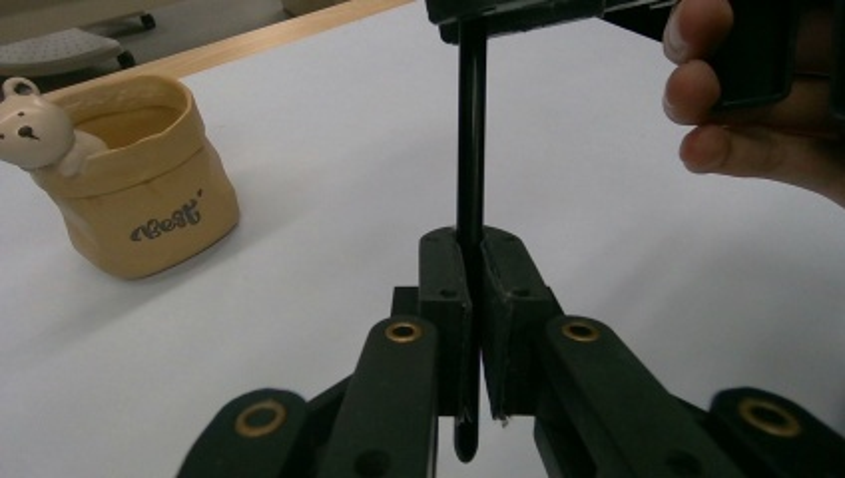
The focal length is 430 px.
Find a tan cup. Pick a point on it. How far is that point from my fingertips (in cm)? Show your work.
Where the fingertips would meet: pixel (460, 267), depth ≈ 11.4 cm
Tan cup: pixel (148, 206), depth ≈ 20.5 cm
Ahead = object depth - fingertip depth = 20.5 - 11.4 = 9.1 cm
Right of the fingertips ≈ -14.1 cm
Down from the fingertips ≈ -2.3 cm
Total distance = √(ahead² + right² + down²) = √(9.1² + (-14.1)² + (-2.3)²) = 16.9 cm
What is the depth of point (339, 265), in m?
0.24
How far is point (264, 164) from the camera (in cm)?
29.7
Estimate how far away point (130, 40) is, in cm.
173.0
